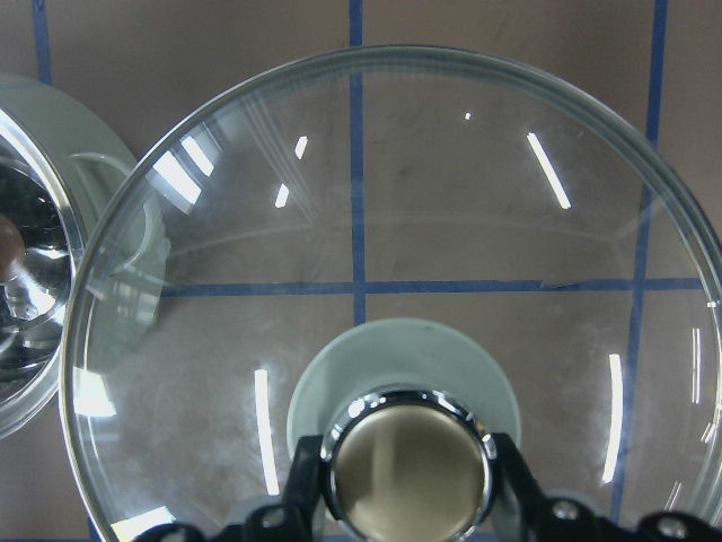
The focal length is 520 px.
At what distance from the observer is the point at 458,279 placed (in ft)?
1.426

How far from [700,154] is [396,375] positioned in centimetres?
38.9

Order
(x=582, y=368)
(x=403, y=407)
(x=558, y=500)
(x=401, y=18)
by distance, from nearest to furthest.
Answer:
(x=558, y=500) < (x=403, y=407) < (x=401, y=18) < (x=582, y=368)

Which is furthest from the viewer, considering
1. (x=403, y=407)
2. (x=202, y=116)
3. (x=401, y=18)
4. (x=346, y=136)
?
(x=401, y=18)

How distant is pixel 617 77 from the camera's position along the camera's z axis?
40.7 centimetres

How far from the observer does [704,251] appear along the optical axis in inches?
7.24

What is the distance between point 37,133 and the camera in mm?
286

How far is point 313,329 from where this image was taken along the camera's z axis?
40.3 cm

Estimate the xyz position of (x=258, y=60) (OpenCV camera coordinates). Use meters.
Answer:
(-0.084, -0.160, 0.403)

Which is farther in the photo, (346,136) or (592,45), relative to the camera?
(592,45)

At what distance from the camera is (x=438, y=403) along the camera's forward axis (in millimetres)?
139

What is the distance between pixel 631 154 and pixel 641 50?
0.932 feet

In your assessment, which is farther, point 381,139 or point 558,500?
point 381,139

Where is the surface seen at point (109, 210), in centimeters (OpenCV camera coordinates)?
(-9.4, -2.1, 19.0)

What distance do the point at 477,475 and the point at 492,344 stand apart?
0.317m

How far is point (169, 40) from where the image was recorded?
399 millimetres

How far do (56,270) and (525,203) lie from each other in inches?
13.85

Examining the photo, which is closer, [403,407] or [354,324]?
[403,407]

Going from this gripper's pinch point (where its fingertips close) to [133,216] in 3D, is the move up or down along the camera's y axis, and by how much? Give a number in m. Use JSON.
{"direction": "up", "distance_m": 0.080}

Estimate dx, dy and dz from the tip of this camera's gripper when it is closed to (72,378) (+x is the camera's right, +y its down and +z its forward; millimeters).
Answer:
(-122, -18, 36)

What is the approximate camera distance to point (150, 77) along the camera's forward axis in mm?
404

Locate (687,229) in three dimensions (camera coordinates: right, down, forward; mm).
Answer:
(113, -13, 184)

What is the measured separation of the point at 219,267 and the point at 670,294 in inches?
14.25

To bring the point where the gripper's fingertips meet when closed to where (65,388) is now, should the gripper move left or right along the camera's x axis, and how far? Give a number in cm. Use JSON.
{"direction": "left", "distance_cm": 12.4}

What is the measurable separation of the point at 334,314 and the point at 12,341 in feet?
0.803

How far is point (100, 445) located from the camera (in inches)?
8.00

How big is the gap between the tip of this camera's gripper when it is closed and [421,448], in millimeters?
27
